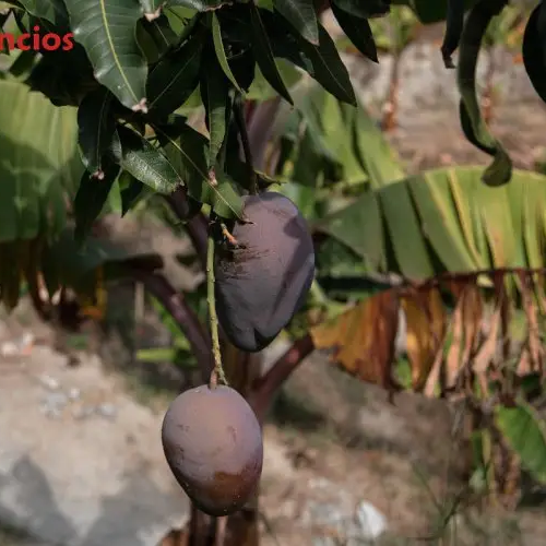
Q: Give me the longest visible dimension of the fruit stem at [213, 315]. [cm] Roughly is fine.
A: At full length, the fruit stem at [213, 315] measures close to 13 cm.
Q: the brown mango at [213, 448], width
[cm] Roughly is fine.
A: Edge to edge, the brown mango at [213, 448] spans 8 cm.
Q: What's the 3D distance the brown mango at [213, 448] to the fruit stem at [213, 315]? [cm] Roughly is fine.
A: The 3D distance between the brown mango at [213, 448] and the fruit stem at [213, 315] comes to 11 cm.
